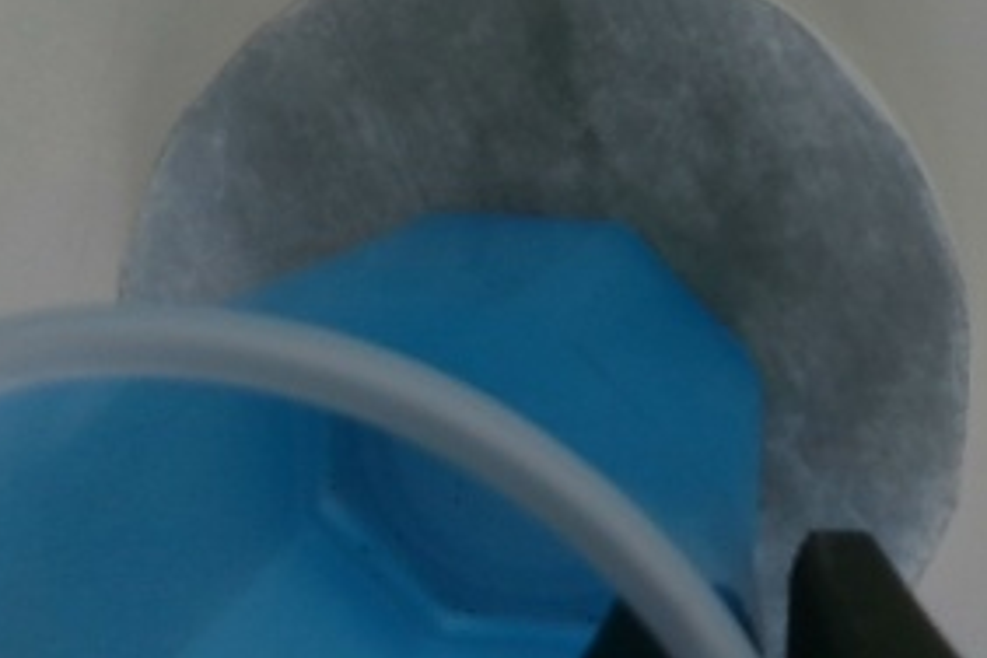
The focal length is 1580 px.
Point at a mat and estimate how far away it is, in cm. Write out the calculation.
Position in the image: (572, 92)
Opposite edges: (238, 50), (967, 406)
Size in pixels = sqrt((967 - 238)^2 + (406 - 50)^2) = 811 px
True size ≈ 8.1 cm
Distance from the camera = focal length * true size / size in pixels = 1580 * 8.1 / 811 = 15.8 cm
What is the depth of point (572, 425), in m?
0.140
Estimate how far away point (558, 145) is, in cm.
15.3
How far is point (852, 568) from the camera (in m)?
0.108
